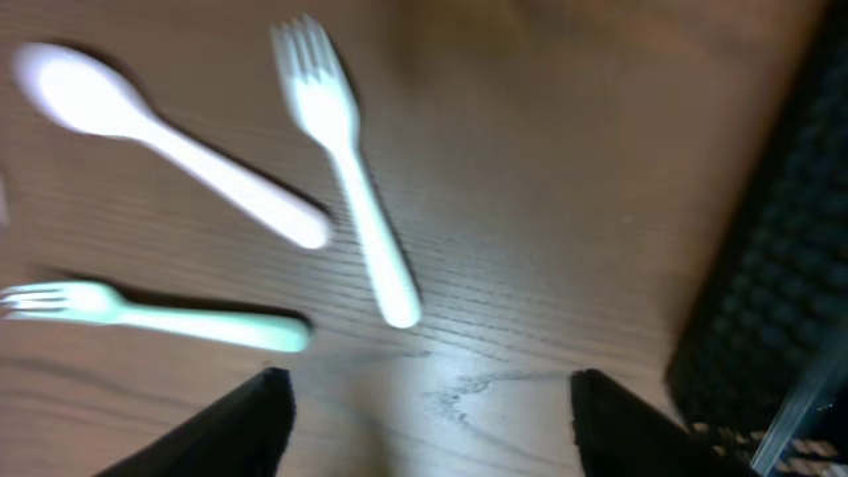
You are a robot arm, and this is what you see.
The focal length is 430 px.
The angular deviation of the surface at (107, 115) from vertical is 89°.
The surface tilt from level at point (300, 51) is 7°.
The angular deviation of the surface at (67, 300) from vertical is 85°.
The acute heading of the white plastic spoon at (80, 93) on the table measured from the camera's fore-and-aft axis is 63°.
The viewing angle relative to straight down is 20°.
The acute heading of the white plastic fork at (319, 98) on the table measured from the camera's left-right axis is 69°.
